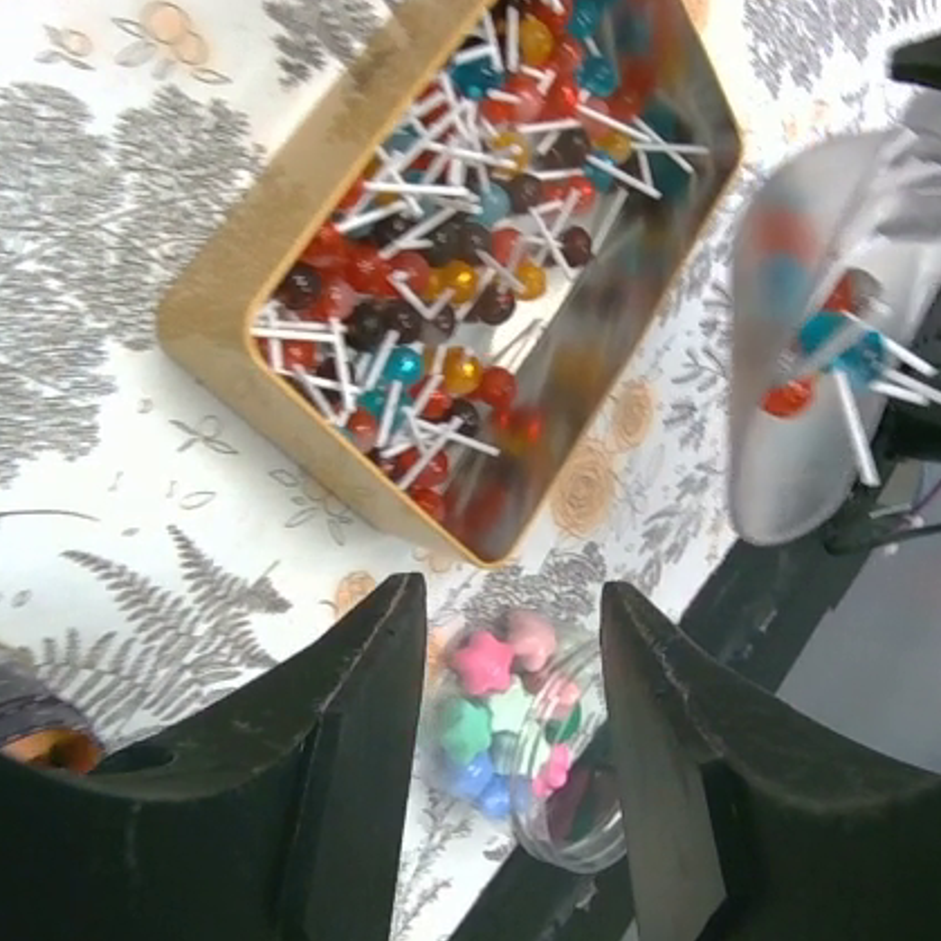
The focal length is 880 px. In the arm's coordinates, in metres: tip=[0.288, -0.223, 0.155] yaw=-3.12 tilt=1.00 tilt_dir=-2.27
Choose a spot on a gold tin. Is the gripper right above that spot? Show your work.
Gold tin: at (589, 342)
Going straight down, the gripper lands at: (161, 486)
Gap right in the image: about 0.148 m
Gap up in the image: about 0.037 m
Image right, in the arm's axes = (cos(yaw), sin(yaw)) = (cos(-3.12), sin(-3.12)) = (-1.000, -0.022)
Image up, in the arm's axes = (-sin(yaw), cos(yaw)) = (0.022, -1.000)
Move = gap right * image right + gap up * image up = 0.148 * (-1.000, -0.022) + 0.037 * (0.022, -1.000) = (-0.147, -0.040) m
Target = tip + move = (0.288, -0.223) + (-0.147, -0.040) = (0.141, -0.263) m
Length of the move = sqrt((-0.147)^2 + (-0.040)^2) = 0.152 m
Lined up (within 0.02 m)? 0.152 >= 0.02, so no
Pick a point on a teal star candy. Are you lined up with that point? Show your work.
Teal star candy: at (463, 719)
Going straight down, the gripper lands at: (161, 486)
Gap right in the image: about 0.100 m
Gap up in the image: about -0.098 m
Image right, in the arm's axes = (cos(yaw), sin(yaw)) = (cos(-3.12), sin(-3.12)) = (-1.000, -0.022)
Image up, in the arm's axes = (-sin(yaw), cos(yaw)) = (0.022, -1.000)
Move = gap right * image right + gap up * image up = 0.100 * (-1.000, -0.022) + (-0.098) * (0.022, -1.000) = (-0.102, 0.096) m
Target = tip + move = (0.288, -0.223) + (-0.102, 0.096) = (0.186, -0.127) m
Length of the move = sqrt((-0.102)^2 + 0.096^2) = 0.140 m
Lined up (within 0.02 m)? 0.140 >= 0.02, so no
